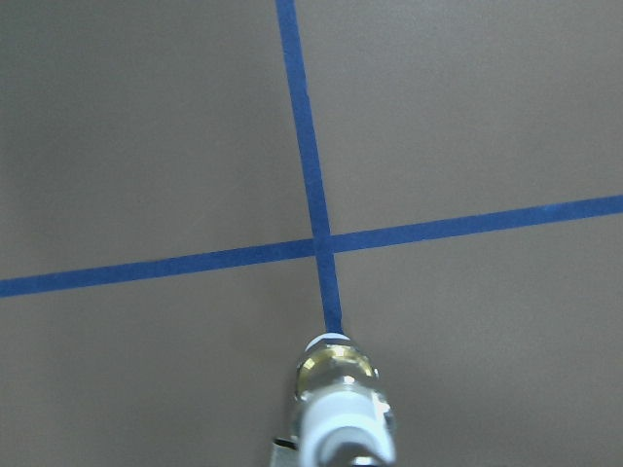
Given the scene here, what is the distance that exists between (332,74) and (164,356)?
0.18m

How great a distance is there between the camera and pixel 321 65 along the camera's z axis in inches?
9.53

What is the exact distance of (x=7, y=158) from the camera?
0.25m

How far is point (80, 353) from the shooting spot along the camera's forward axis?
25.7 cm

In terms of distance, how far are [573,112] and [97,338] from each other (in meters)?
0.29

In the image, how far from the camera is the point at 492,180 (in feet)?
0.80

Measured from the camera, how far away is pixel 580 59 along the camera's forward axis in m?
0.24

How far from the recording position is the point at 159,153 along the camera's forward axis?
248mm

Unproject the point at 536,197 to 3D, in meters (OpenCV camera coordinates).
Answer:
(0.123, -0.019, 0.245)

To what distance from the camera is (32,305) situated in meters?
0.26

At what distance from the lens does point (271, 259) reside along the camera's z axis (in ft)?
0.82

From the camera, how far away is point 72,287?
255 mm

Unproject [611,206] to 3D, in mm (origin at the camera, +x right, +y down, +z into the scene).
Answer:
(164, -14, 245)

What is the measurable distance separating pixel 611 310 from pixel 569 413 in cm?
6.3

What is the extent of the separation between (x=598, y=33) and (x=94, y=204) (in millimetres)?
289

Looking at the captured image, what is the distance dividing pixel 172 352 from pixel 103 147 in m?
0.12

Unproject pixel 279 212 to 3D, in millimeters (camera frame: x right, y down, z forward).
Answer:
(-18, -11, 249)

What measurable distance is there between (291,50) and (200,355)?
177mm
